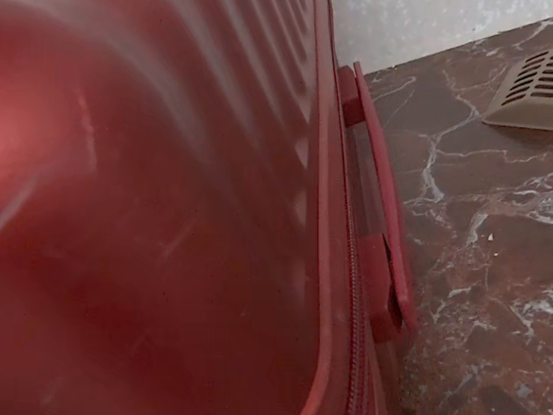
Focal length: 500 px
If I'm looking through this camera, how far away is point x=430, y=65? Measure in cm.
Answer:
approx. 52.4 cm
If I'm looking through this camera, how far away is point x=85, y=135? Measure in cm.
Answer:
approx. 7.1 cm
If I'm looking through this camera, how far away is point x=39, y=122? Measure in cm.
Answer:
approx. 7.0 cm
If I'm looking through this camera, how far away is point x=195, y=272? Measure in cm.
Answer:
approx. 7.8 cm
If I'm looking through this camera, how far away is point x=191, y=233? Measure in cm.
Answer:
approx. 7.8 cm
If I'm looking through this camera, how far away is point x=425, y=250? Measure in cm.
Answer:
approx. 34.5 cm
